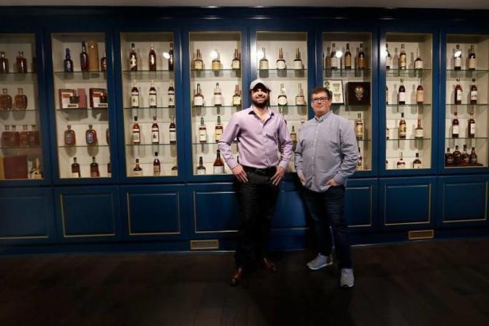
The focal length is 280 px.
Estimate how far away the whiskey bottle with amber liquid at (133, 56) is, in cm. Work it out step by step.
Opposite edges: (133, 42), (133, 71)
Physical size ≈ 29.9 cm
Size in the image = 71 − 42 = 29 px
Depth = focal length × physical size / size in the image = 280 × 29.9 / 29 = 288.7 cm
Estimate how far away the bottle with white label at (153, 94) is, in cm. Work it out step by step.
Opposite edges: (152, 84), (152, 107)
Physical size ≈ 24.5 cm
Size in the image = 107 − 84 = 23 px
Depth = focal length × physical size / size in the image = 280 × 24.5 / 23 = 298.3 cm
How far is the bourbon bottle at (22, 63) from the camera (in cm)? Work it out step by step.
Opposite edges: (21, 51), (21, 73)
Physical size ≈ 22.3 cm
Size in the image = 73 − 51 = 22 px
Depth = focal length × physical size / size in the image = 280 × 22.3 / 22 = 283.8 cm
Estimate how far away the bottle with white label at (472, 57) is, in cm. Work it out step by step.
Opposite edges: (472, 44), (472, 70)
Physical size ≈ 29.6 cm
Size in the image = 70 − 44 = 26 px
Depth = focal length × physical size / size in the image = 280 × 29.6 / 26 = 318.8 cm
